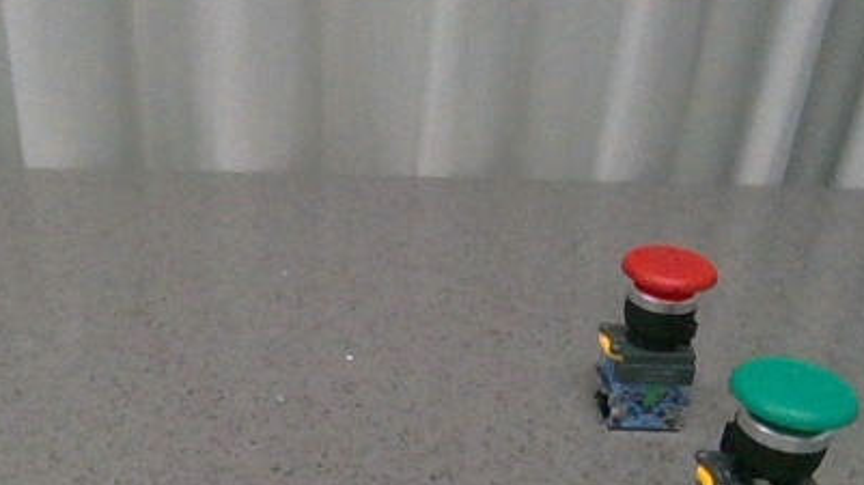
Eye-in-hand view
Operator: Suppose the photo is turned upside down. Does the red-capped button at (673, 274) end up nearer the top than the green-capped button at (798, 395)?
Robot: no
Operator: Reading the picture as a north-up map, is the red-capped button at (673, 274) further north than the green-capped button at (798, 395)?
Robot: yes
